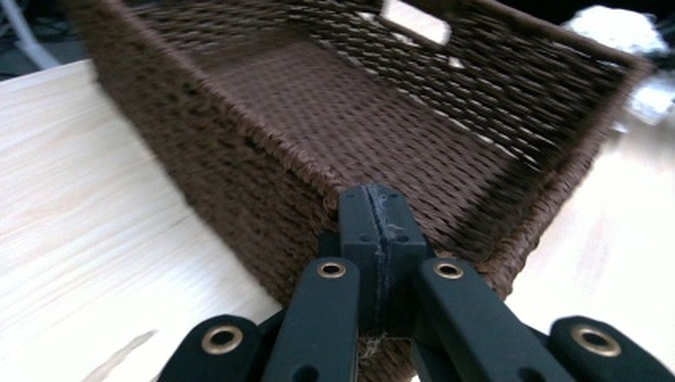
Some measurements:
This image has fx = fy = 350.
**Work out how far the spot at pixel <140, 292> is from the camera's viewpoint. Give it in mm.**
210

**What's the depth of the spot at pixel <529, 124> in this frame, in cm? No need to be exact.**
30

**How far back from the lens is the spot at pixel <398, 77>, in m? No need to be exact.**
0.37

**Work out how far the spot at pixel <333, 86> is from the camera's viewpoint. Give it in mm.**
368

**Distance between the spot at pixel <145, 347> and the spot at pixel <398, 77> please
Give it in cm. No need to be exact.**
33

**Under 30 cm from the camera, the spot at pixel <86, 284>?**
yes

